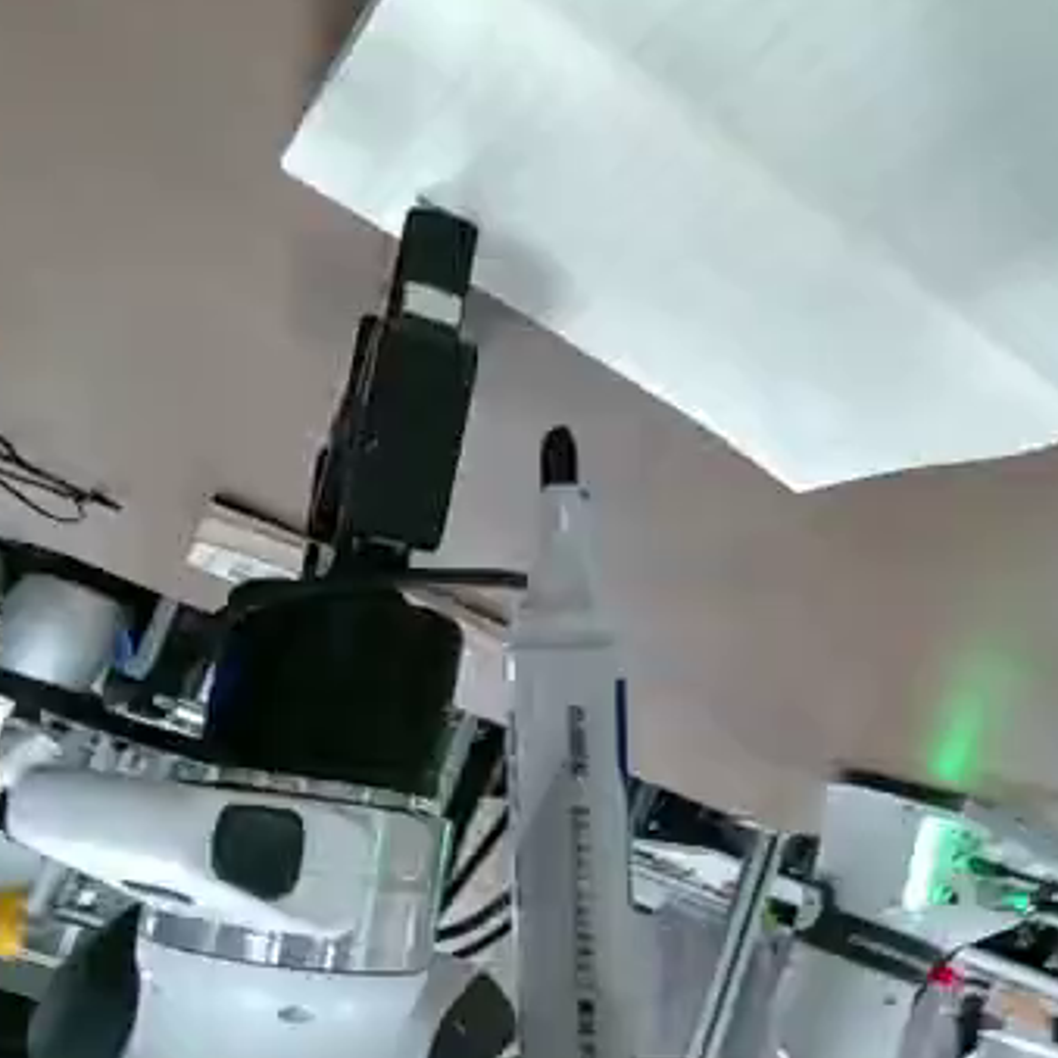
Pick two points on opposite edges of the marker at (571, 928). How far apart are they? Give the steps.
Physical size ~ 1.2 cm
Opposite edges: (519, 930), (628, 927)
Size in the image = sqrt((628 - 519)**2 + (930 - 927)**2) = 109 px
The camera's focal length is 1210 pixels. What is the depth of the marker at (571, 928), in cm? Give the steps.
Distance = focal length * physical size / size in the image = 1210 * 1.2 / 109 = 13.3 cm
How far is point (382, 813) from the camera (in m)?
0.34
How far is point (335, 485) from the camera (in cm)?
35.1
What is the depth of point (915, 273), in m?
0.29
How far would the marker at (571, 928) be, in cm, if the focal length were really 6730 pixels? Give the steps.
Distance = focal length * physical size / size in the image = 6730 * 1.2 / 109 = 74.1 cm
